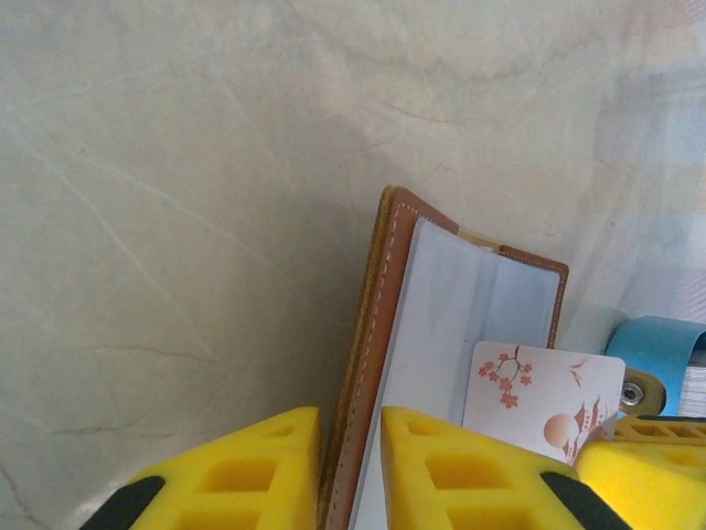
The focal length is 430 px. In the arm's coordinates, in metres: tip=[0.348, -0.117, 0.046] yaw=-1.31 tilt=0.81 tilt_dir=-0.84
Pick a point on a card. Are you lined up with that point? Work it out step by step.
Card: at (543, 400)
Going straight down, the gripper lands at: (277, 392)
Gap right in the picture ≈ 0.091 m
Gap up in the picture ≈ -0.020 m
Picture right, in the arm's axes = (cos(yaw), sin(yaw)) = (cos(-1.31), sin(-1.31)) = (0.258, -0.966)
Picture up, in the arm's axes = (-sin(yaw), cos(yaw)) = (0.966, 0.258)
Move = gap right * picture right + gap up * picture up = 0.091 * (0.258, -0.966) + (-0.020) * (0.966, 0.258) = (0.004, -0.093) m
Target = tip + move = (0.348, -0.117) + (0.004, -0.093) = (0.352, -0.210) m
Distance to move = sqrt(0.004^2 + (-0.093)^2) = 0.093 m
Lined up (within 0.02 m)? 0.093 >= 0.02, so no
